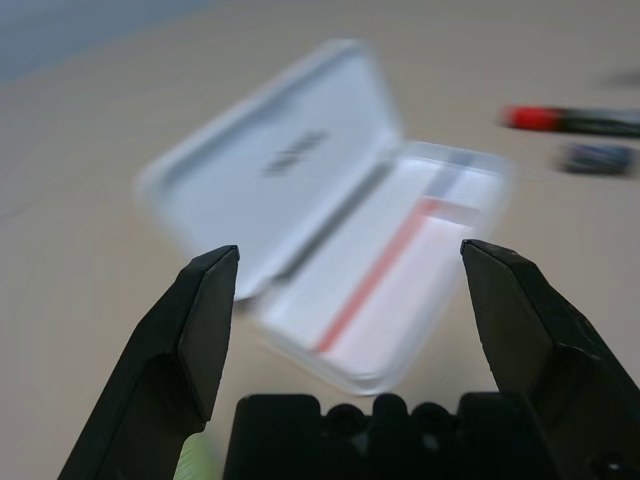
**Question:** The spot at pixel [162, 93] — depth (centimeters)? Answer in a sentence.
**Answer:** It's roughly 56.7 cm from the lens.

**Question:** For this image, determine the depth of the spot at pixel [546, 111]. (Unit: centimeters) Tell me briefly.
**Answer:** 35.4 cm or so.

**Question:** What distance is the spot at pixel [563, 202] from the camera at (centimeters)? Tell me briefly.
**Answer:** Depth: 28.1 cm.

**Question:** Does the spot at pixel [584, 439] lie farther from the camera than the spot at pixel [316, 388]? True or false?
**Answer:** false

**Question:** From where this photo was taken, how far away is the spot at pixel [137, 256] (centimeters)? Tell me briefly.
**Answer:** 30.8 cm.

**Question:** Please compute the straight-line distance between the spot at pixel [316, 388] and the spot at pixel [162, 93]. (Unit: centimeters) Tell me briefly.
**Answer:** Roughly 51.5 cm.

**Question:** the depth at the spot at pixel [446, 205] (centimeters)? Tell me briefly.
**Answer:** Estimated at 29.9 cm.

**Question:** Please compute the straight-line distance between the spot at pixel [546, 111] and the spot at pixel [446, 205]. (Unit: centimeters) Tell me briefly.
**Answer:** Close to 15.1 cm.

